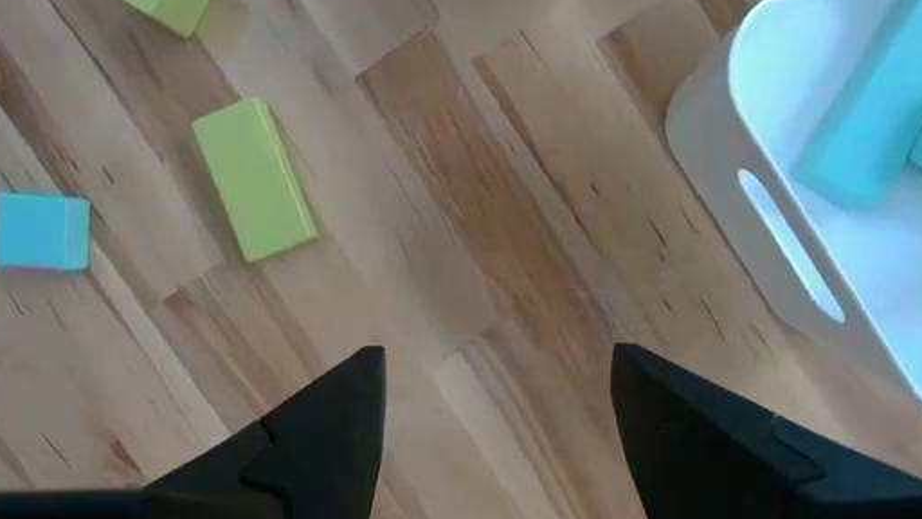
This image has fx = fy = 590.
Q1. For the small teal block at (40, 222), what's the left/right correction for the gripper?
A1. Left 17.9 centimetres

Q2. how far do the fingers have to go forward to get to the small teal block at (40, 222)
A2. 13.3 centimetres

